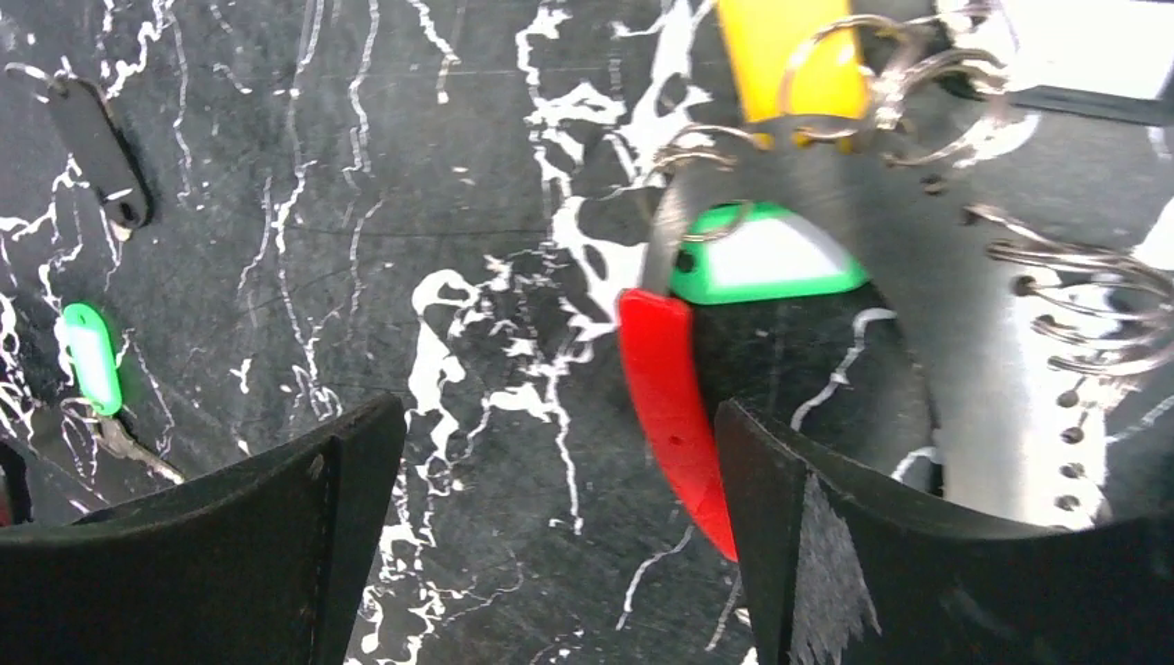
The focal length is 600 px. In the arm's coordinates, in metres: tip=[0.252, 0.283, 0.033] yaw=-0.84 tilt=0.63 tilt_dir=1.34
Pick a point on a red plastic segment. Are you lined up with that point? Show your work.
Red plastic segment: pixel (654, 315)
Spot straight below the gripper: (585, 379)
Offset right in the picture ≈ 0.021 m
Offset up in the picture ≈ 0.025 m
Picture right, in the arm's axes = (cos(yaw), sin(yaw)) = (cos(-0.84), sin(-0.84)) = (0.667, -0.745)
Picture up, in the arm's axes = (-sin(yaw), cos(yaw)) = (0.745, 0.667)
Move = offset right * picture right + offset up * picture up = 0.021 * (0.667, -0.745) + 0.025 * (0.745, 0.667) = (0.033, 0.001) m
Target = tip + move = (0.252, 0.283) + (0.033, 0.001) = (0.285, 0.284) m
Distance to move = sqrt(0.033^2 + 0.001^2) = 0.033 m
Lined up (within 0.02 m)? 0.033 >= 0.02, so no
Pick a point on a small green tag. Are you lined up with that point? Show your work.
Small green tag: pixel (775, 259)
Spot straight below the gripper: (585, 379)
Offset right in the picture ≈ 0.047 m
Offset up in the picture ≈ 0.039 m
Picture right, in the arm's axes = (cos(yaw), sin(yaw)) = (cos(-0.84), sin(-0.84)) = (0.667, -0.745)
Picture up, in the arm's axes = (-sin(yaw), cos(yaw)) = (0.745, 0.667)
Move = offset right * picture right + offset up * picture up = 0.047 * (0.667, -0.745) + 0.039 * (0.745, 0.667) = (0.060, -0.009) m
Target = tip + move = (0.252, 0.283) + (0.060, -0.009) = (0.312, 0.274) m
Distance to move = sqrt(0.060^2 + (-0.009)^2) = 0.061 m
Lined up (within 0.02 m)? 0.061 >= 0.02, so no
